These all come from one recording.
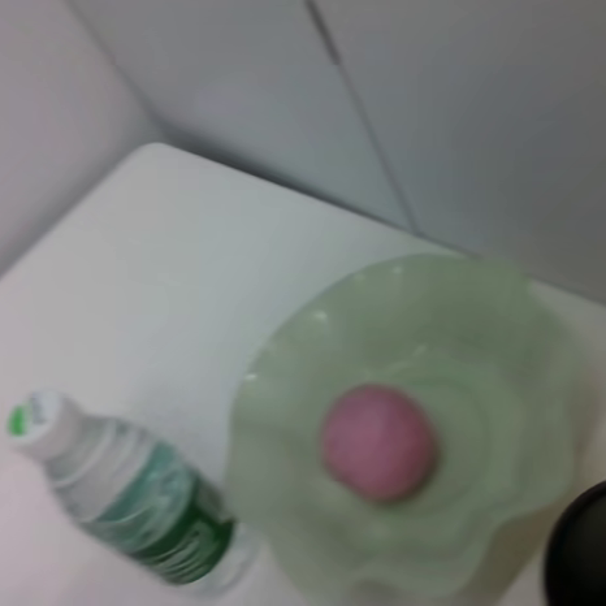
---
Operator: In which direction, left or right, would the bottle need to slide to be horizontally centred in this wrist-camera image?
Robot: Right
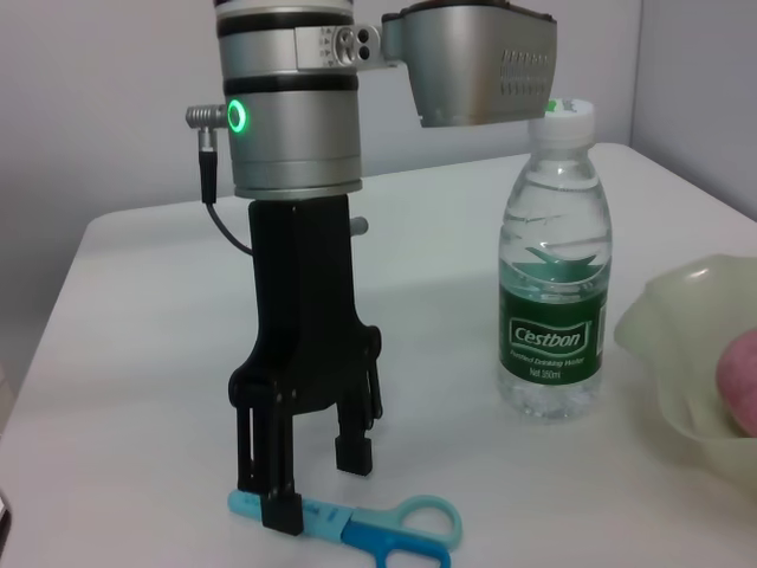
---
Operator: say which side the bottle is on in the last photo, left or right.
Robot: Right
